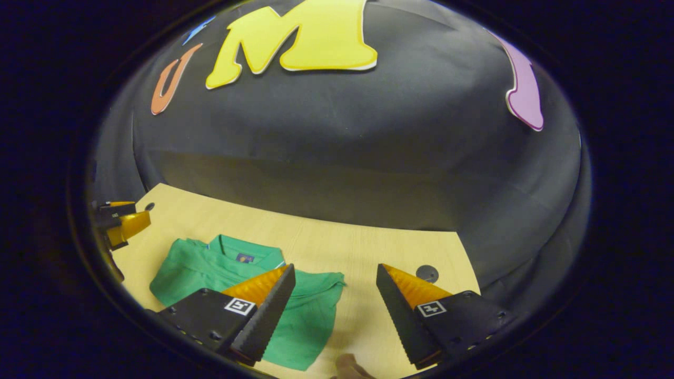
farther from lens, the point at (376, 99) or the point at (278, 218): point at (278, 218)
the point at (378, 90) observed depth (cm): 19
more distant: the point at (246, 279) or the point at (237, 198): point at (237, 198)
